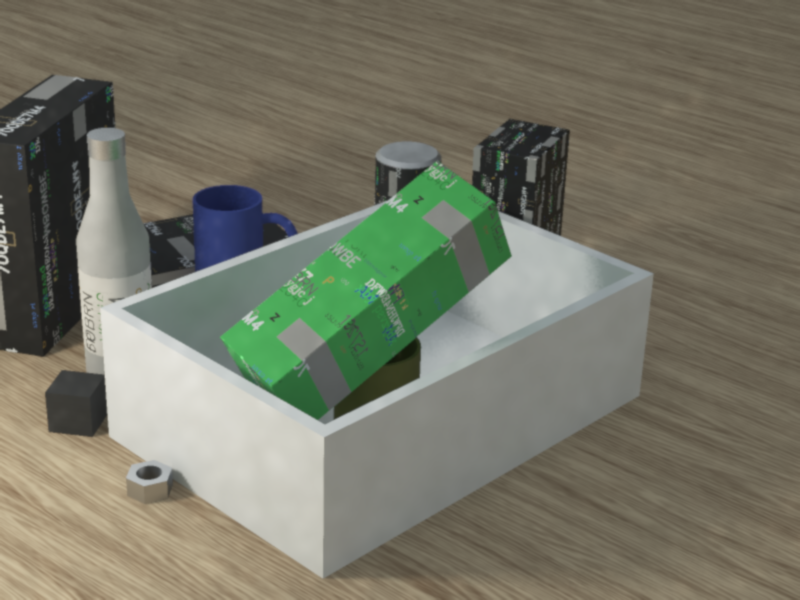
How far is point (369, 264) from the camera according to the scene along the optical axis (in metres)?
1.137

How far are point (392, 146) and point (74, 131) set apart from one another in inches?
12.89

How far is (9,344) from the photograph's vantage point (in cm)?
136.0

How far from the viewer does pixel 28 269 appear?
1.318 m

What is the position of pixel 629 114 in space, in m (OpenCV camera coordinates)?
(0.302, -0.244, 1.975)

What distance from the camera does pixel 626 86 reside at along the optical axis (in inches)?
81.72

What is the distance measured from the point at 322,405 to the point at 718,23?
143.7 centimetres

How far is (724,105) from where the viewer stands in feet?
6.618

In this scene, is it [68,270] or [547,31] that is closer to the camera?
[68,270]

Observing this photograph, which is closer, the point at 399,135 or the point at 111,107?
the point at 111,107

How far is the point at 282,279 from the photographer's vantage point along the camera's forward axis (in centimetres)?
131.1

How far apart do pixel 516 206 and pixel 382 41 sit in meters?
0.898

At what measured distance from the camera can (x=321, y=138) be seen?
1.865m

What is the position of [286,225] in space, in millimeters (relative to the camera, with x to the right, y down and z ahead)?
(-109, -71, 1437)

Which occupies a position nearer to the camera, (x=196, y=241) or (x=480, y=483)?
(x=480, y=483)

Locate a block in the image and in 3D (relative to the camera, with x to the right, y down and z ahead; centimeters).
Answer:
[76,403], at (-26.5, 8.5, 122.8)

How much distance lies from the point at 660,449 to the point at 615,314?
0.118 metres

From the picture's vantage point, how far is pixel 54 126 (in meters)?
1.313
